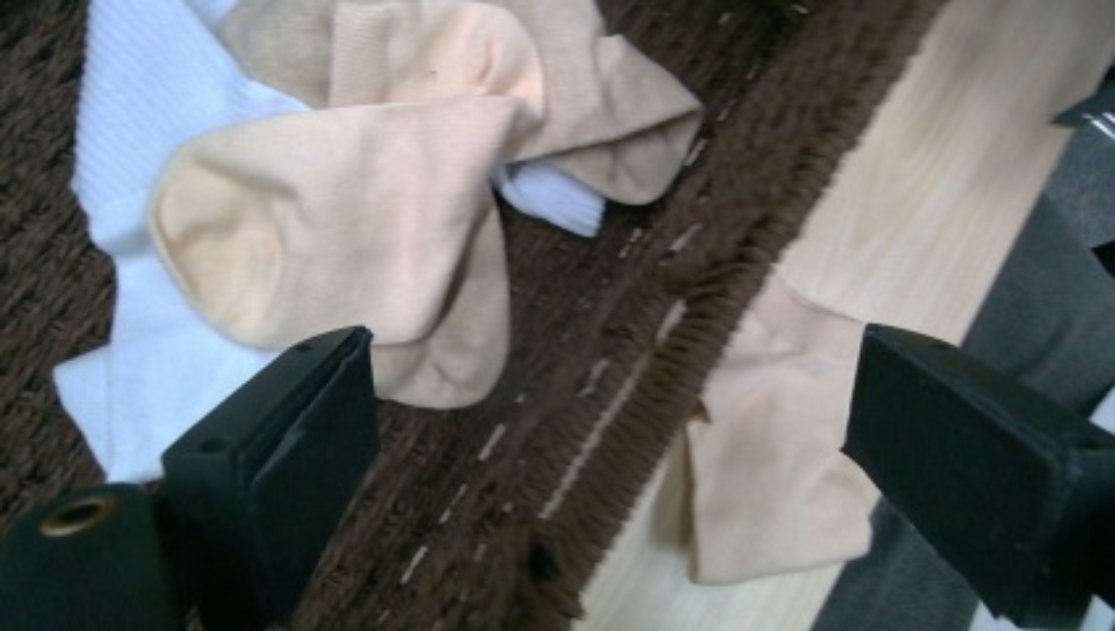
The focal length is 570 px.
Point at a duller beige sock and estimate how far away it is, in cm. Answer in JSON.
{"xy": [327, 219], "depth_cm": 18.3}
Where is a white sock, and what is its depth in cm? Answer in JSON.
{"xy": [169, 90], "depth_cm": 18.4}
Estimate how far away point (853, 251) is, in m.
0.264
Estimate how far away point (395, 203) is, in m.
0.188
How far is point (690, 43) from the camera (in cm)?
24.5
